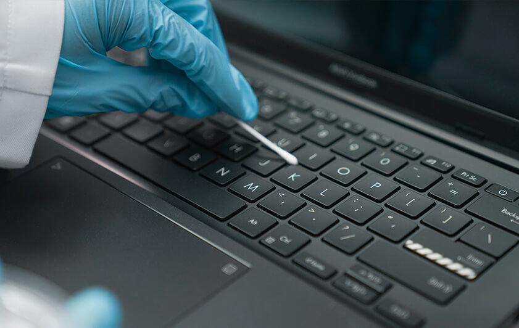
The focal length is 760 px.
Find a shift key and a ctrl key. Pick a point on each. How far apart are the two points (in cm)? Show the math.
Shift key: at (413, 272), depth: about 31.6 cm
Ctrl key: at (285, 240), depth: about 33.5 cm
Difference across the image: about 5.4 cm
Depth difference = 33.5 - 31.6 = 1.9 cm
Distance = sqrt(difference across the image^2 + depth difference^2) = sqrt(5.4^2 + 1.9^2) = 5.7 cm
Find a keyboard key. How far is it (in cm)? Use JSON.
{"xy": [171, 177], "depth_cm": 37.7}
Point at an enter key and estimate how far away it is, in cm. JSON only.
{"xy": [449, 254], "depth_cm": 32.3}
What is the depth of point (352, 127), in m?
0.413
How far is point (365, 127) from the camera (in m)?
0.412
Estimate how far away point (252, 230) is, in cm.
34.2
